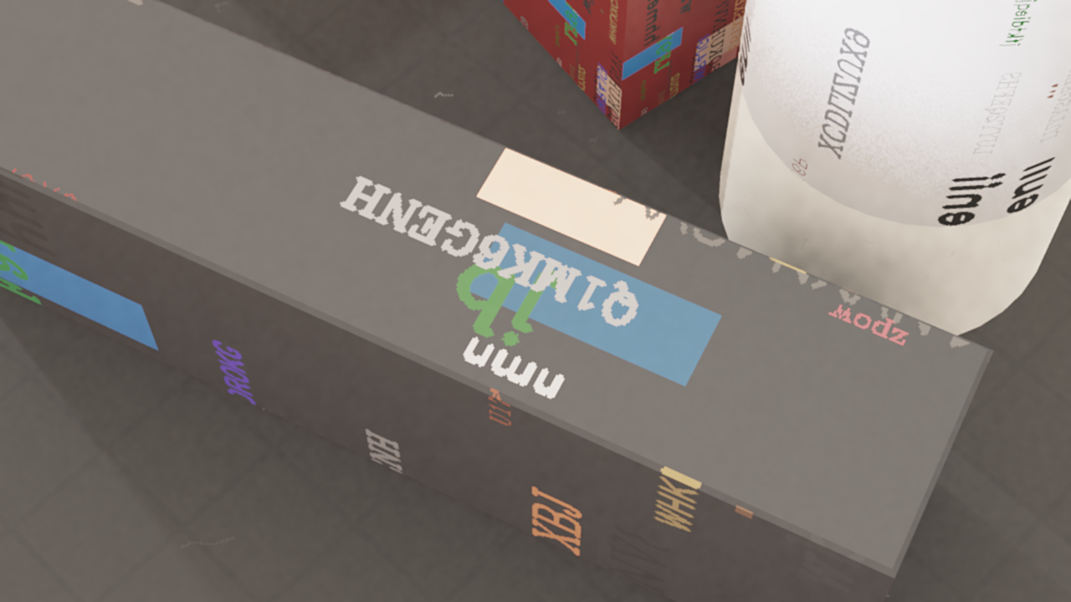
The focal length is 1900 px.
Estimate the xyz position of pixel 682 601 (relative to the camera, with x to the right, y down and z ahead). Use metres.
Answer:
(0.024, 0.049, 0.307)

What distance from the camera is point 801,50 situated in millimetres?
278

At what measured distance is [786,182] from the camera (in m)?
0.306

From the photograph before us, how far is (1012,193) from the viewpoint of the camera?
0.957 feet

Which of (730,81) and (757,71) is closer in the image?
(757,71)

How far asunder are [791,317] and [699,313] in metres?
0.014

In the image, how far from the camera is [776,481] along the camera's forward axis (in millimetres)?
268

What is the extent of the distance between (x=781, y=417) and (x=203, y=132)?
0.100 meters

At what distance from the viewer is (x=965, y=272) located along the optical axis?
0.312 meters

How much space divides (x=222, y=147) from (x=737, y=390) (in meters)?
0.088

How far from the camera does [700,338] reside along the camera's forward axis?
279 millimetres

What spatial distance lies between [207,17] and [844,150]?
0.139 meters

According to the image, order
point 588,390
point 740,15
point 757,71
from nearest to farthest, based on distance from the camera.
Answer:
1. point 588,390
2. point 757,71
3. point 740,15

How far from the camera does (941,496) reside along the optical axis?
319 mm

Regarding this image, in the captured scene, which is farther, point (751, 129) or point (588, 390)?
point (751, 129)

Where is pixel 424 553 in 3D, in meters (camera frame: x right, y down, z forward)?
(-0.018, 0.042, 0.314)

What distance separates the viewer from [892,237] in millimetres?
302

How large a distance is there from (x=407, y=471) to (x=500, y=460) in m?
0.029

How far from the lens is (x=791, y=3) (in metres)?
0.274

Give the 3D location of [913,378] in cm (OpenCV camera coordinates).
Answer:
(5.5, 1.1, 27.6)

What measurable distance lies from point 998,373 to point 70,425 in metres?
0.160

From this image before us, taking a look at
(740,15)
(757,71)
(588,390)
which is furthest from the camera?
(740,15)
